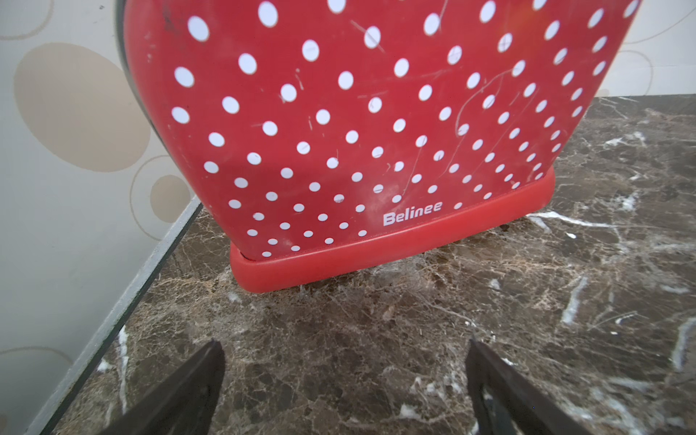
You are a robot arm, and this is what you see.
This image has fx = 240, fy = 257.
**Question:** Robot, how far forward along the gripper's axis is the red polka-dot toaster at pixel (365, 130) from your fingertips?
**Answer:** roughly 2.4 in

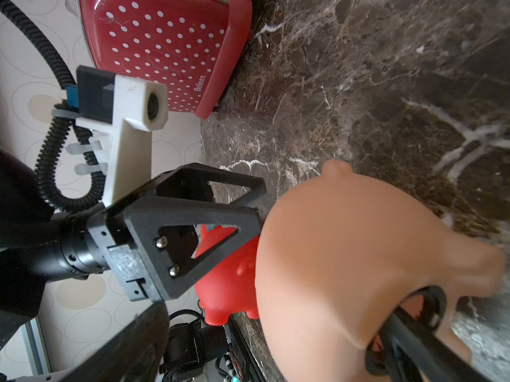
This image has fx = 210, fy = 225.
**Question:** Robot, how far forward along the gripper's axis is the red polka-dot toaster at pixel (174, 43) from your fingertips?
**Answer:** roughly 10.4 in

